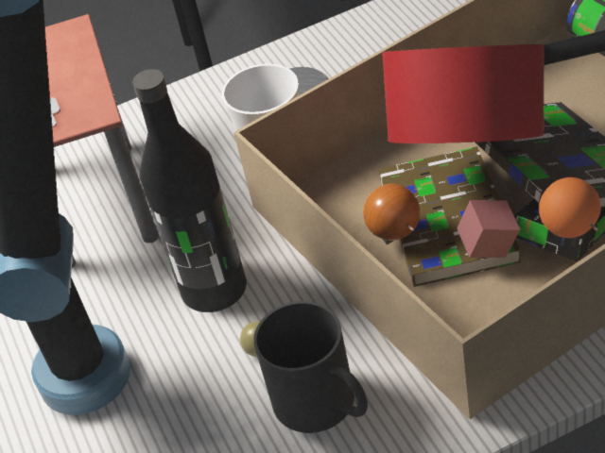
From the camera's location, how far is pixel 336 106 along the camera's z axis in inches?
55.16

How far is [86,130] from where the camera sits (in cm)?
125.7

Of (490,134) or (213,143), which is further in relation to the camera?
(213,143)

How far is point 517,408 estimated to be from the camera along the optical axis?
116.6 centimetres

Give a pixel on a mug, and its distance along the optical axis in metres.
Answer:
(316,384), 1.130 metres

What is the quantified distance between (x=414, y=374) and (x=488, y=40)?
19.29 inches

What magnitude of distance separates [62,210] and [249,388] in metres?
0.384

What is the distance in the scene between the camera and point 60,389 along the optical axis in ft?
4.024

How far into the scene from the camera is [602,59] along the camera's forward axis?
1.504 m

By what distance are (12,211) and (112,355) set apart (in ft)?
0.812

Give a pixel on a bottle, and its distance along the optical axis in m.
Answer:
[187,204], 1.196 m

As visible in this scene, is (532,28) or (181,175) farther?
(532,28)

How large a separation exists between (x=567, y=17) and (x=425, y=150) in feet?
0.852

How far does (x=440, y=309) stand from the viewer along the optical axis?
4.146 ft

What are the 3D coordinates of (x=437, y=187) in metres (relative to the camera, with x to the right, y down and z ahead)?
(0.154, -0.045, 1.363)

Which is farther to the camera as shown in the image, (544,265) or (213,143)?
(213,143)

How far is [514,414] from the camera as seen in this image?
116.1 centimetres

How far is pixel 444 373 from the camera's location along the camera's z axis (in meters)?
1.158

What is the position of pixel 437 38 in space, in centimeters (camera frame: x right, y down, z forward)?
(16.3, -22.8, 143.7)
